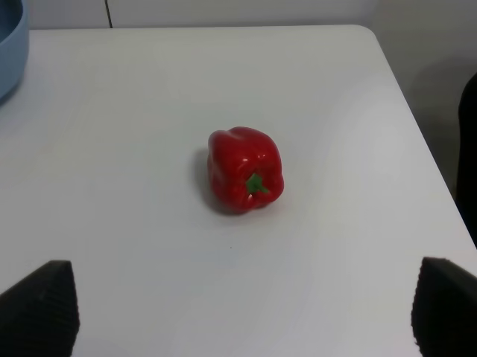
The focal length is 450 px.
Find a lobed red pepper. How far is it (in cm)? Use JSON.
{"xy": [244, 163], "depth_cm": 41.4}
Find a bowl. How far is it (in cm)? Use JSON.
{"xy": [13, 14], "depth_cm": 52.8}
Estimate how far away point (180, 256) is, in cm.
42.0
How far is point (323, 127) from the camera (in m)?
0.538
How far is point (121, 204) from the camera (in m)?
0.454
